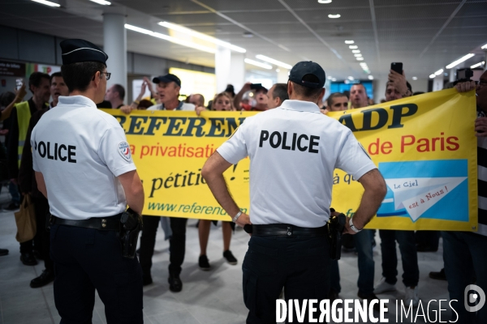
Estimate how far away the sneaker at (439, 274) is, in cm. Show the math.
Opposite edges: (428, 274), (445, 274)
Real span across the view ≈ 17.5 cm
Span in pixels = 445 - 428 = 17 px
Focal length ≈ 440 px
Distance = focal length × real span / span in pixels = 440 × 17.5 / 17 = 452.9 cm
